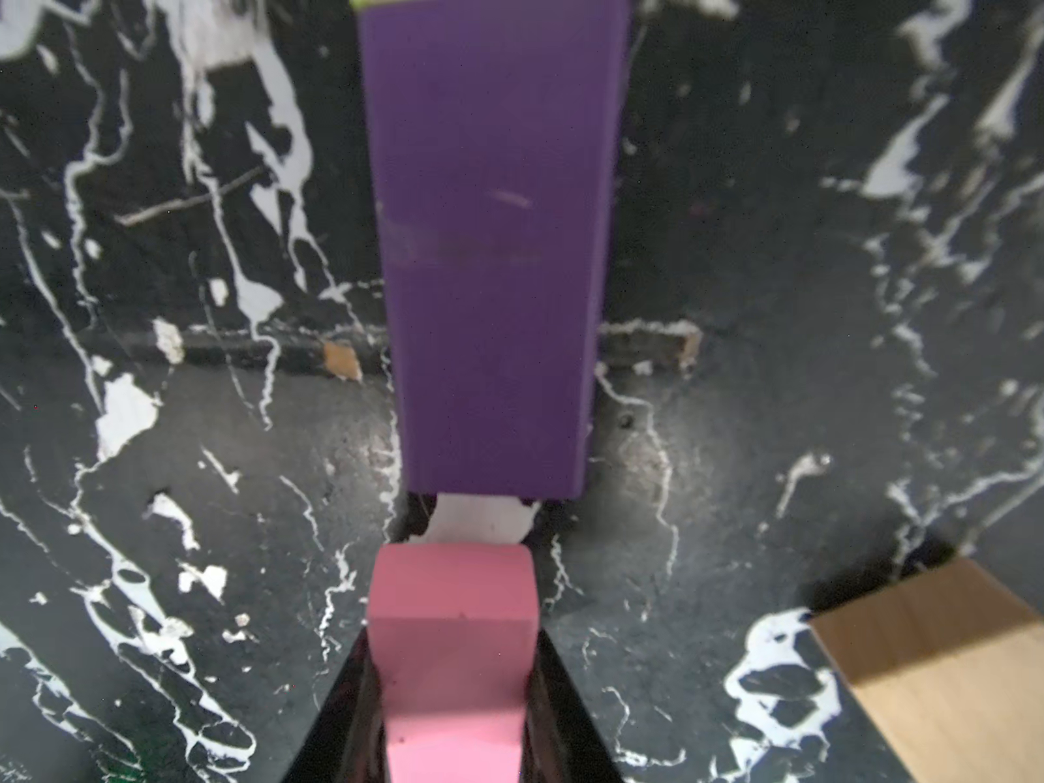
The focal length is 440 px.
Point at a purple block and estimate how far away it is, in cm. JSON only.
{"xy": [490, 79], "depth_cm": 4.9}
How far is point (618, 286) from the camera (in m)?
0.069
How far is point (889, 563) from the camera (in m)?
0.083
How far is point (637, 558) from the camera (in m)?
0.089
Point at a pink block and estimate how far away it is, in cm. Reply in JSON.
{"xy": [451, 607], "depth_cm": 7.1}
